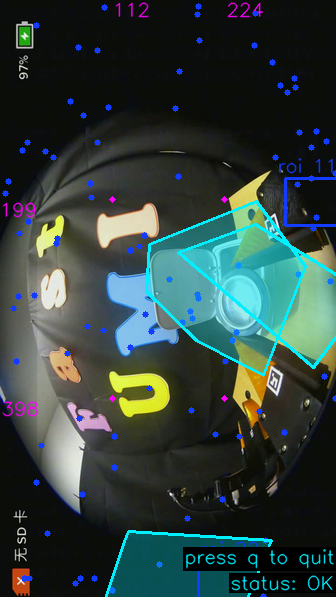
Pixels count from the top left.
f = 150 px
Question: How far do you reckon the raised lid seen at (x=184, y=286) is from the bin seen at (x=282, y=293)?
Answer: around 26.4 centimeters

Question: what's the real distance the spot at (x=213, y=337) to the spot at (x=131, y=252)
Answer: around 57.4 centimeters

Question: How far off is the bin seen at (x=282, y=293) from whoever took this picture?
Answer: around 23.3 centimeters

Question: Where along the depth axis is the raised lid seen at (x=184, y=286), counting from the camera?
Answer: around 36.2 centimeters

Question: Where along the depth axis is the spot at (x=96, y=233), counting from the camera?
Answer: around 53.8 centimeters

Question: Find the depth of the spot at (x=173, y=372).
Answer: around 63.7 centimeters

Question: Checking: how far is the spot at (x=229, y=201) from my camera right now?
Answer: around 61.3 centimeters

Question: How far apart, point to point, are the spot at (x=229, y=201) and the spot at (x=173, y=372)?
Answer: around 92.4 centimeters

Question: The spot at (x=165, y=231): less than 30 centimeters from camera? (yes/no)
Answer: no

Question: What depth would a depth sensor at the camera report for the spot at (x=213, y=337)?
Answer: around 67.7 centimeters

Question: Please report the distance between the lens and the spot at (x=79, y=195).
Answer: around 47.3 centimeters

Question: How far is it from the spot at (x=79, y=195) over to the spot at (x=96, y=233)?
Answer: around 28.8 centimeters

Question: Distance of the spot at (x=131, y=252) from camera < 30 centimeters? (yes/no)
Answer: no

